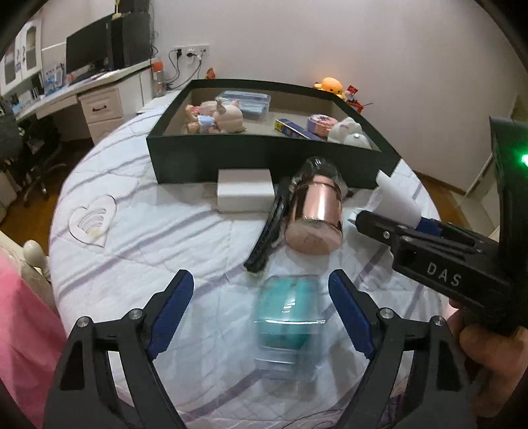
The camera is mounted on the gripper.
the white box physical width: 0.049 m
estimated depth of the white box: 0.174 m
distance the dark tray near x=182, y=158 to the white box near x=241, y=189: 0.064 m
